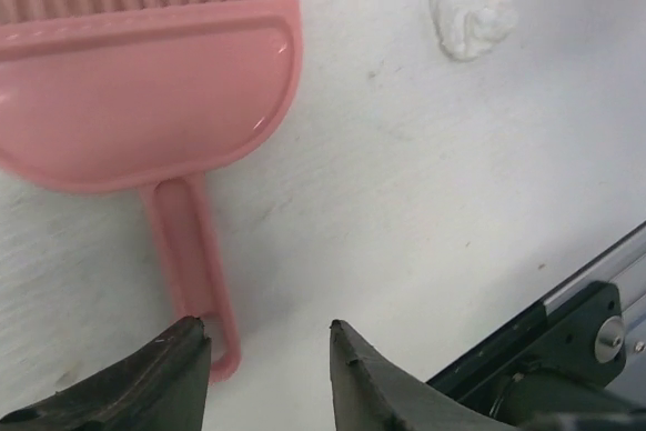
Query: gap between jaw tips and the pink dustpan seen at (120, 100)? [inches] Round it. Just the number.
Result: 3
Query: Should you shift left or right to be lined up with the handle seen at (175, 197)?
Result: left
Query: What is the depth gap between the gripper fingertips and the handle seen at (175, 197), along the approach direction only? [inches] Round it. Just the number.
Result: 2
